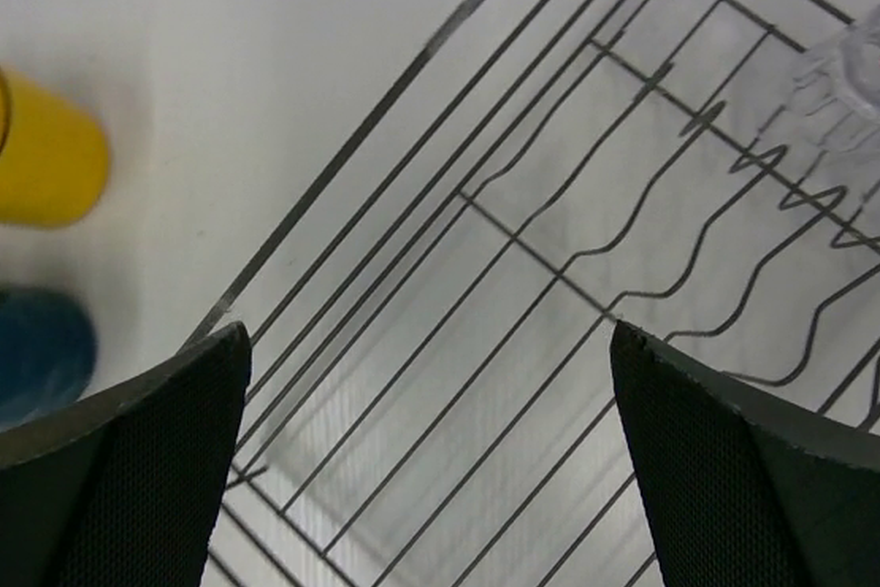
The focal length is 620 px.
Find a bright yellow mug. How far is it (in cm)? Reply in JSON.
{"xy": [16, 154], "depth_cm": 31.2}
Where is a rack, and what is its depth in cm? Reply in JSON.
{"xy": [432, 478], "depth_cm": 32.7}
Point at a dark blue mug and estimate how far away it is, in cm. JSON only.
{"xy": [13, 348], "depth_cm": 30.5}
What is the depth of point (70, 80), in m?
0.400
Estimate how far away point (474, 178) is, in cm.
35.0
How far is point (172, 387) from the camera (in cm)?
10.6
